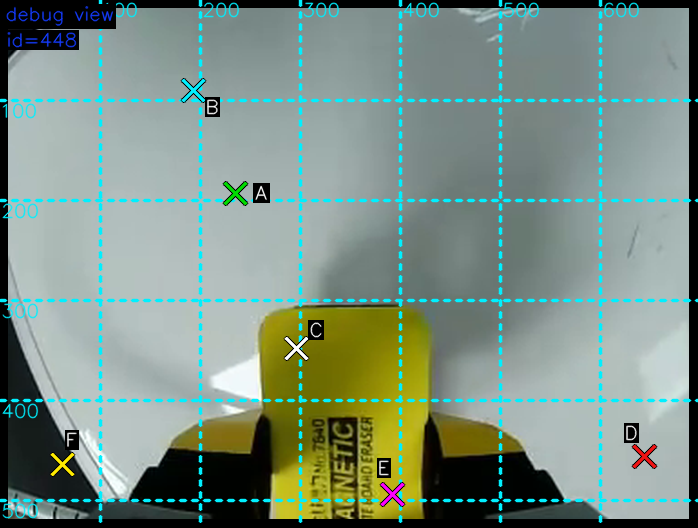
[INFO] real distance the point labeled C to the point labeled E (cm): 5
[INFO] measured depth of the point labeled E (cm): 9
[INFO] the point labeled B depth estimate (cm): 17
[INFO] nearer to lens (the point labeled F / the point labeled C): point labeled C
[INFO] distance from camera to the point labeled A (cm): 17
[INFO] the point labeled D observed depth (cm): 16
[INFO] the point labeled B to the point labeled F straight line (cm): 25
